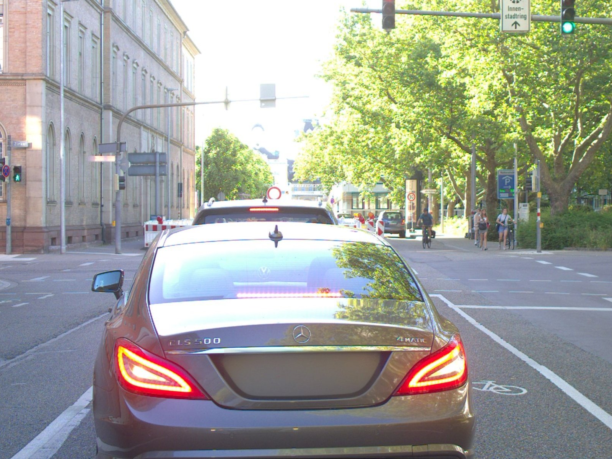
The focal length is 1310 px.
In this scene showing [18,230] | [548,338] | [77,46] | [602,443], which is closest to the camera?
[602,443]

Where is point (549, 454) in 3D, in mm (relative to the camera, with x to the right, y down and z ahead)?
(1535, 1408, 8234)

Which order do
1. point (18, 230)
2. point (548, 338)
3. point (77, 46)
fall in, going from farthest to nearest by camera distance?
point (77, 46)
point (18, 230)
point (548, 338)

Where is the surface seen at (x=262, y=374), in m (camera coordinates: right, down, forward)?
(-0.19, 0.63, 5.70)

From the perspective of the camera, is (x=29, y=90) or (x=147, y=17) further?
(x=147, y=17)

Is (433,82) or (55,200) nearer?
(55,200)

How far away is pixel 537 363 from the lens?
1311 centimetres

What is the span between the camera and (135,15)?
201ft

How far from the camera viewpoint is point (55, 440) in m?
8.79

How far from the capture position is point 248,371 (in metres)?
5.64

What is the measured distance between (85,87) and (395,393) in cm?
4555

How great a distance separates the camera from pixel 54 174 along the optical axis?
146 feet

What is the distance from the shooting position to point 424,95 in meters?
66.1

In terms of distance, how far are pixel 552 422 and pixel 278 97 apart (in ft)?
128

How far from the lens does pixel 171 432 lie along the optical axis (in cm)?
561

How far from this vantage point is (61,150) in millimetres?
46693

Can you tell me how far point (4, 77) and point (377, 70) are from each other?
105 feet

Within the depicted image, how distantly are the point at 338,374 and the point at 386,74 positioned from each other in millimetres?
66073

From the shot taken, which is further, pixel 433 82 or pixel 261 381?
pixel 433 82

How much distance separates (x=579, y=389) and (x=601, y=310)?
9.62 metres

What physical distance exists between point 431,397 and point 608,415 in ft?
14.3

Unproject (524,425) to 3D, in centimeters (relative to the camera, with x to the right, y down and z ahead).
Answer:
(157, 140, 940)

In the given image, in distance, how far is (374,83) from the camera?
71.2 meters
